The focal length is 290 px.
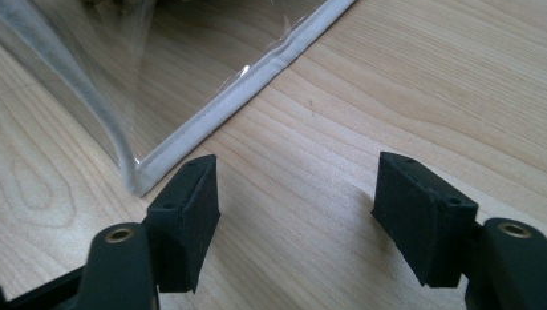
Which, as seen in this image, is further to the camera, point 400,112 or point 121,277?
point 400,112

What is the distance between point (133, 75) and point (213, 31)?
51mm

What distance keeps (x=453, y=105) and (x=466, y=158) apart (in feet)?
0.094

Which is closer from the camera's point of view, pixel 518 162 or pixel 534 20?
pixel 518 162

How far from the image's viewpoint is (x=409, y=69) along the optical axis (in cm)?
14.5

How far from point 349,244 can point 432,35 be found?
128 millimetres

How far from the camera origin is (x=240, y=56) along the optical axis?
0.154 m

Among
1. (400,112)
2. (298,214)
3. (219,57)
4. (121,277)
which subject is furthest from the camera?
(219,57)

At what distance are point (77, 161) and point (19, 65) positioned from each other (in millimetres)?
81

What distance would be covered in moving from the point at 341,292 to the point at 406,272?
23 millimetres

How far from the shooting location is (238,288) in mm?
97

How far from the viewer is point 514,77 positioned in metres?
0.140

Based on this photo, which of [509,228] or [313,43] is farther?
[313,43]

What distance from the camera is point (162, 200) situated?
6.7 centimetres

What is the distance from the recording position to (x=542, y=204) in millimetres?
107

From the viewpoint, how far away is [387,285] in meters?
0.095

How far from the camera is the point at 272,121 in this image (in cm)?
13.1

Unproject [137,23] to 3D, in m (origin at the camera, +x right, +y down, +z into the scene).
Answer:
(-0.082, -0.079, 0.172)

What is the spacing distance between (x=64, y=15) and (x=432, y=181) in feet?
0.721

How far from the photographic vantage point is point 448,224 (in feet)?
0.204

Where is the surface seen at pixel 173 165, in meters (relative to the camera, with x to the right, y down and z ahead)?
(-0.042, 0.004, 0.120)

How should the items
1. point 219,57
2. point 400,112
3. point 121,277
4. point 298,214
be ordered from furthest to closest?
point 219,57, point 400,112, point 298,214, point 121,277

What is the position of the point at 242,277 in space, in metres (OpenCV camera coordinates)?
(-0.011, 0.042, 0.098)
